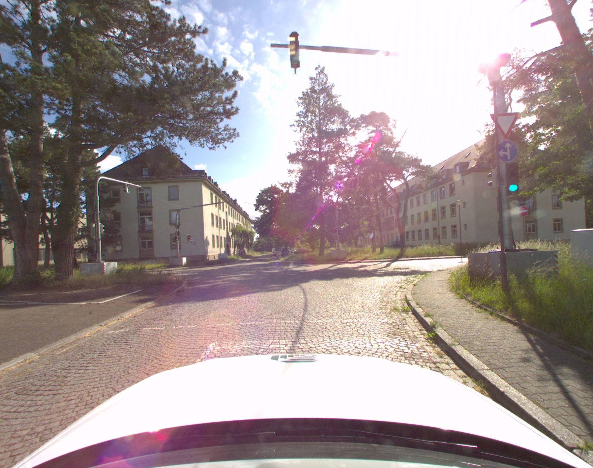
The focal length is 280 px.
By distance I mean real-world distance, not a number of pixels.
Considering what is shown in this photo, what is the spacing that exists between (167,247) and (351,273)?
32.5 meters

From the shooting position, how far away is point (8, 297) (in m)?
9.92

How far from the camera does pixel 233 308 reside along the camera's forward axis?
7098 millimetres

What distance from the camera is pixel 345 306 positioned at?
7093 millimetres

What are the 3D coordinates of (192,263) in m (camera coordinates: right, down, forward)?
(-12.11, 3.43, 32.16)

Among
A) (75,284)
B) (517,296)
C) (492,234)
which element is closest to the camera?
(517,296)

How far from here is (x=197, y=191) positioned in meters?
40.6

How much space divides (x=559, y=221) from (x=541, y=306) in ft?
171

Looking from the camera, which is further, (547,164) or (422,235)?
(422,235)

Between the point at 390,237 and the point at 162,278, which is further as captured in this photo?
the point at 390,237

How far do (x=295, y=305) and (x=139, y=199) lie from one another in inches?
1666

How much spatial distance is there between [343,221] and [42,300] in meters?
33.7

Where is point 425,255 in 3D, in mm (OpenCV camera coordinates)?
(12846, 2123, 28559)

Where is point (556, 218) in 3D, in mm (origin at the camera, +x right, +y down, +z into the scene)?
(38429, -2259, 42989)

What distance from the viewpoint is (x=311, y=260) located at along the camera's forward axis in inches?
1212

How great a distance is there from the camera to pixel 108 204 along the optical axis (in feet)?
113

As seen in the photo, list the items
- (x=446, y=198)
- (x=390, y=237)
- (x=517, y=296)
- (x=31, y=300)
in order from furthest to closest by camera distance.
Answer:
(x=390, y=237), (x=446, y=198), (x=31, y=300), (x=517, y=296)

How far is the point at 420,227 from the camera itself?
59.6 meters

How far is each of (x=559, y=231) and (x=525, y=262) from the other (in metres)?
48.8

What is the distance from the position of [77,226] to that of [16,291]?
4.00m

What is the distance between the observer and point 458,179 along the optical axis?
46796 millimetres

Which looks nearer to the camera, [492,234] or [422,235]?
[492,234]

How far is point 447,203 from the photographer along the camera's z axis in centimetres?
5000
